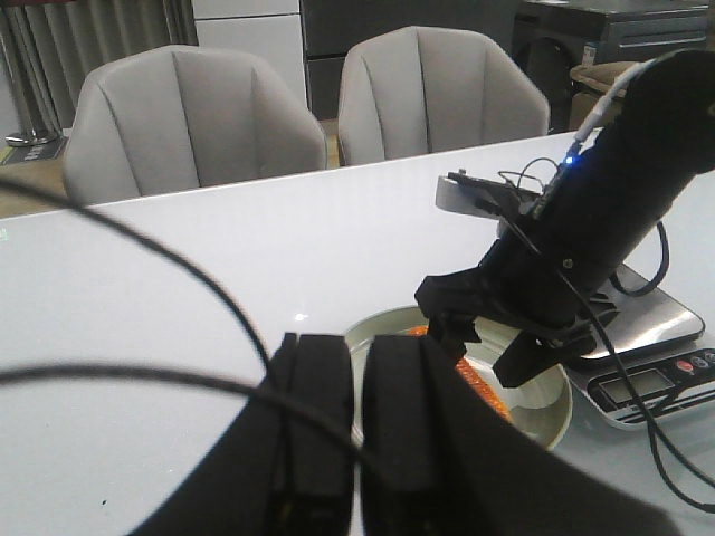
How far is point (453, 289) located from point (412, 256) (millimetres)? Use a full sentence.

Measured point to point, point (453, 289) and point (412, 256) are 334 mm apart.

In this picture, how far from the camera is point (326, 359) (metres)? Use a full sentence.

Along the camera's viewing axis, point (326, 359) is 0.103 m out.

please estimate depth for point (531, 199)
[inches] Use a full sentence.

The distance between the lens and point (531, 199) is 14.1 in.

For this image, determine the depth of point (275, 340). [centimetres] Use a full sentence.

The estimated depth of point (275, 340) from the camera is 54.8 cm.

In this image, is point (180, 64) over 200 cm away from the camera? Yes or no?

no

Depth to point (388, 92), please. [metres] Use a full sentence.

Seen from the camera, point (388, 92) lies at a depth of 1.222 m.

